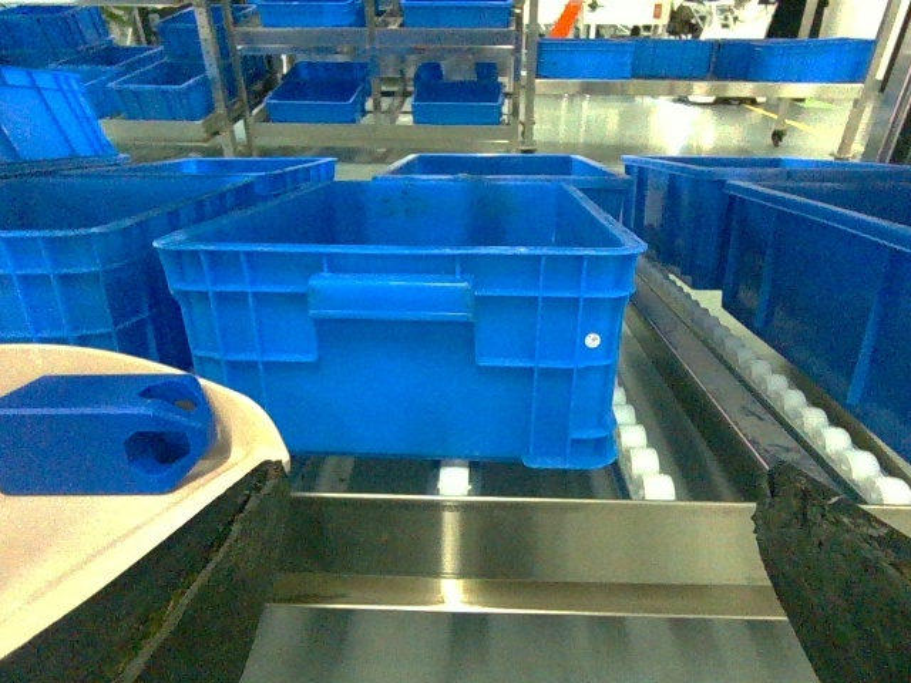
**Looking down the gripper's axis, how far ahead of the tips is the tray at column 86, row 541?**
It's 3.6 in.

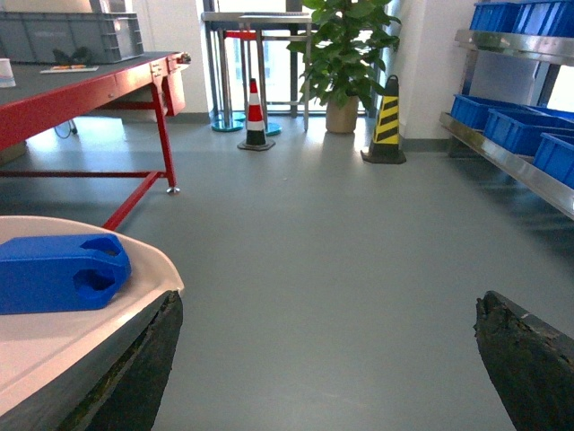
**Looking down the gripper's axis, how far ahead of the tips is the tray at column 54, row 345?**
It's 3.3 in.

